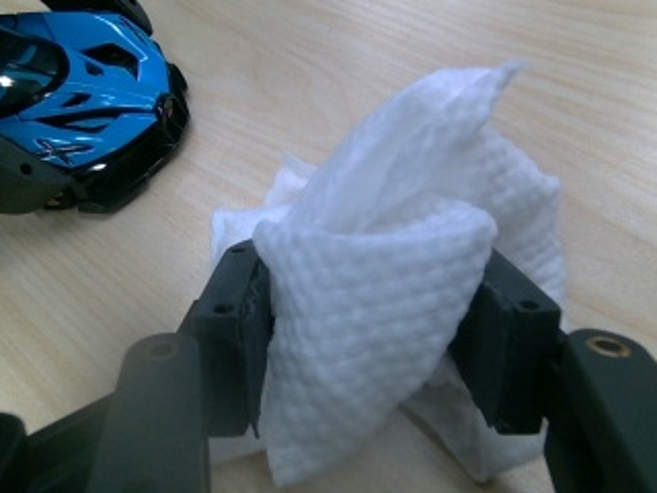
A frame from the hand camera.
[INFO] distance between the bunched white wipe seen at (395, 278) and point (415, 146) (centimetres): 2.6
[INFO] closer one (point (308, 70), the bunched white wipe seen at (395, 278)): bunched white wipe seen at (395, 278)
[INFO] point (399, 185) z distance from camera (centimetres): 8.3
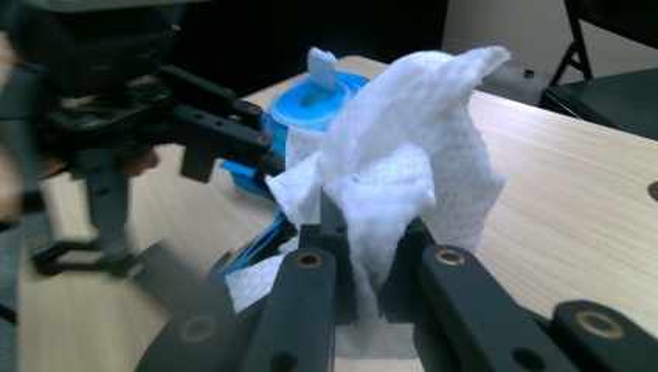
[INFO] distance between the wipe seen at (412, 132) and point (488, 202) (centimetres): 3.4
[INFO] closer one (point (104, 264), point (427, 103)): point (427, 103)
[INFO] point (439, 90) z distance from camera (centimetres): 7.7
